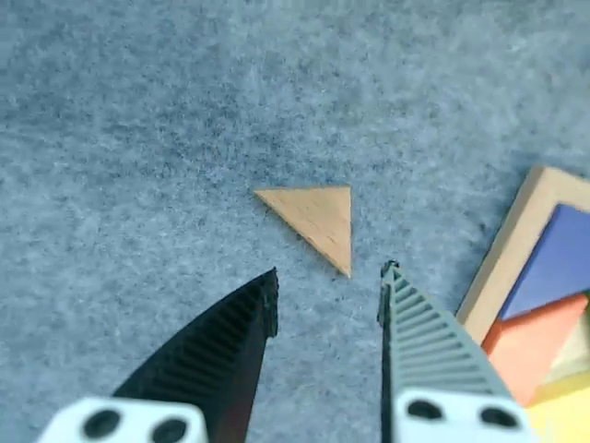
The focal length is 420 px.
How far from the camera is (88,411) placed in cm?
7.3

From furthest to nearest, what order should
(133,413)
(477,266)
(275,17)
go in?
(477,266) → (275,17) → (133,413)

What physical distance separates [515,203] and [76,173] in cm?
16.0

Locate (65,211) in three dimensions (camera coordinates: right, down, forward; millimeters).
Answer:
(-86, -4, 157)

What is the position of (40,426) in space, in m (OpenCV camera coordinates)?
(-0.111, 0.089, 0.181)

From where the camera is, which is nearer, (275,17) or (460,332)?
(460,332)

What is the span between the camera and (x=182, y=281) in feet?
0.534

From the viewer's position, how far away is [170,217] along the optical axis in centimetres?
15.7

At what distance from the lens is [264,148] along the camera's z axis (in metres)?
0.151

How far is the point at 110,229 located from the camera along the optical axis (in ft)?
0.519

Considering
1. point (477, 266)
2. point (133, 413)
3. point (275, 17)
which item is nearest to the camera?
point (133, 413)

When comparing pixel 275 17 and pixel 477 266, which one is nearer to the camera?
pixel 275 17

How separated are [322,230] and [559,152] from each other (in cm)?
9.0

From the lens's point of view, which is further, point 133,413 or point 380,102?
point 380,102

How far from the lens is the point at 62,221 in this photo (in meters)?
0.158

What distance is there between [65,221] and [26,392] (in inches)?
3.14

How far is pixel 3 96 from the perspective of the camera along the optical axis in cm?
14.8

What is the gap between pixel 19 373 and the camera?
17.5cm

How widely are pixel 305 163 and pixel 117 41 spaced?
0.077 metres

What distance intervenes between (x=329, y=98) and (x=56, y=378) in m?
0.158

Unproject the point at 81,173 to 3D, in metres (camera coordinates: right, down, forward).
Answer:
(-0.078, -0.018, 0.154)

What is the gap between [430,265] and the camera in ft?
0.526

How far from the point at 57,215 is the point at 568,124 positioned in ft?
0.620
